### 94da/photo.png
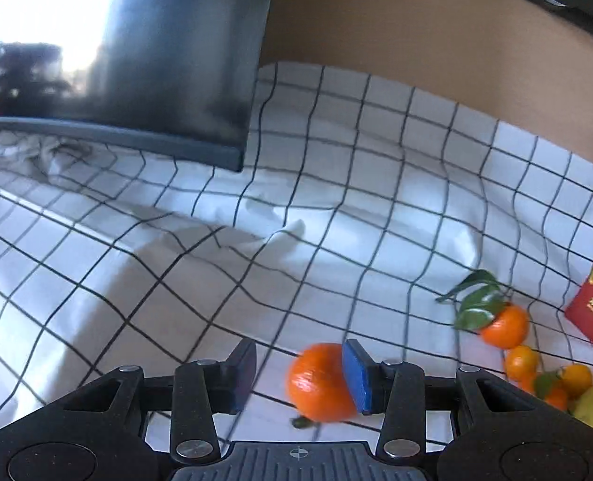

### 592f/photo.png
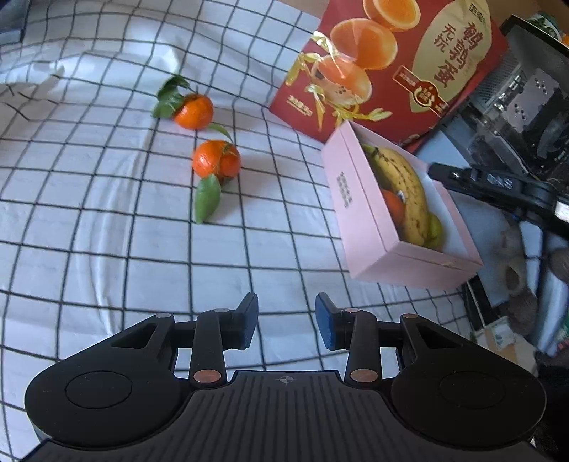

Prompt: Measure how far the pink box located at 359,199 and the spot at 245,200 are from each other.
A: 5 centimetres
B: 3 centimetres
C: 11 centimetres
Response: C: 11 centimetres

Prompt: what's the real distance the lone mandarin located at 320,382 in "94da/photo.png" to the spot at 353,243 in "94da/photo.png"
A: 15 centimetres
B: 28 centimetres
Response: A: 15 centimetres

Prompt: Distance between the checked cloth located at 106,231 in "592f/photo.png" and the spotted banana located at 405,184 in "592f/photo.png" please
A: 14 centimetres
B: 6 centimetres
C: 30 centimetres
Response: C: 30 centimetres

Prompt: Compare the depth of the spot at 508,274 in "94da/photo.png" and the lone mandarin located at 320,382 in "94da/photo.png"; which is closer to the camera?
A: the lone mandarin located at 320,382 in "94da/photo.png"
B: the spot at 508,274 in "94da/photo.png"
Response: A: the lone mandarin located at 320,382 in "94da/photo.png"

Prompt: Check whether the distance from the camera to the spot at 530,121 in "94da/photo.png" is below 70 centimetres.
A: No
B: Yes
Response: B: Yes

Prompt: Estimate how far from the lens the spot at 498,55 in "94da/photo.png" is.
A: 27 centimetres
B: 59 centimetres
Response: A: 27 centimetres

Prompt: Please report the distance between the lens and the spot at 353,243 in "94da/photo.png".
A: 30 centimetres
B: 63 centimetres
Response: A: 30 centimetres

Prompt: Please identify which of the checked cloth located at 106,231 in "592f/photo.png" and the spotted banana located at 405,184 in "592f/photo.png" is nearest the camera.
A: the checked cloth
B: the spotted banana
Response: A: the checked cloth

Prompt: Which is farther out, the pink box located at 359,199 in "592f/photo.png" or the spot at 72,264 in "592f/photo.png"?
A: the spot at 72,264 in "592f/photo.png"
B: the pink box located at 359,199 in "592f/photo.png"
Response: B: the pink box located at 359,199 in "592f/photo.png"

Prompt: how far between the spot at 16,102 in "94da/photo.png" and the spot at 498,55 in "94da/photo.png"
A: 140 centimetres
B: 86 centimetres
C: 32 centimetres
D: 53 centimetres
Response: D: 53 centimetres

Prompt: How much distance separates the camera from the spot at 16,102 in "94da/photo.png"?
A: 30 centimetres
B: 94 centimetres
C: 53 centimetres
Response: A: 30 centimetres

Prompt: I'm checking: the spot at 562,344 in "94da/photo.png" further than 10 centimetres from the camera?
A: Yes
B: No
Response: A: Yes

